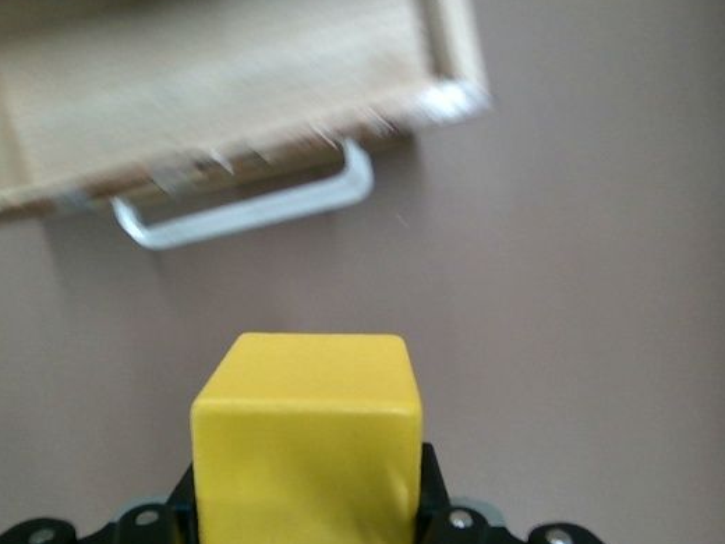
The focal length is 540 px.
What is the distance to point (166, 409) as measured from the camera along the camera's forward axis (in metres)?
0.530

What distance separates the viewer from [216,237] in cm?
51.3

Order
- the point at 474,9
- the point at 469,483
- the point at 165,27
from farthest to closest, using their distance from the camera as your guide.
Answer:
the point at 469,483 → the point at 474,9 → the point at 165,27

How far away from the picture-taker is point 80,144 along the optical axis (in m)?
0.371

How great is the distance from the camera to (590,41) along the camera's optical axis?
50.1 cm

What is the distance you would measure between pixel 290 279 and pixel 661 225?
362mm

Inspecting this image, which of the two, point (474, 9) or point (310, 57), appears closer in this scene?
point (310, 57)

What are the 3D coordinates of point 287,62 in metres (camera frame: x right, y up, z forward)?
(-0.051, 0.143, 0.367)

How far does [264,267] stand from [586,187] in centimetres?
31.7

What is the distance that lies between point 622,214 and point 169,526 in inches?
20.17

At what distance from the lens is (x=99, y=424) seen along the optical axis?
531 millimetres

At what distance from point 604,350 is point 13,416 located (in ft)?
1.937

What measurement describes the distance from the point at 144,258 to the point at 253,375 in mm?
427

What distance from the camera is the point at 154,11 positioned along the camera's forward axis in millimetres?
361

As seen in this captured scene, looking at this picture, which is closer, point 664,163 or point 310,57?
point 310,57

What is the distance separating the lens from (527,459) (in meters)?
0.543

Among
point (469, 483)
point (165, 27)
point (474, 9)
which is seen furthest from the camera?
point (469, 483)

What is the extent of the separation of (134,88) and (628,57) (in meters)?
0.433

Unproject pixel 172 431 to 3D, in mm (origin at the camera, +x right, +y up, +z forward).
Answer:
(-190, -159, 533)

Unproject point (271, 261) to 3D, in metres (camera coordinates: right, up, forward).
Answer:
(-0.088, 0.010, 0.517)

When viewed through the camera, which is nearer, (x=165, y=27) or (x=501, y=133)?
(x=165, y=27)

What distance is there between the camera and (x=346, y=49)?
1.204 ft

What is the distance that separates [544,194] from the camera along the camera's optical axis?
51.5 centimetres
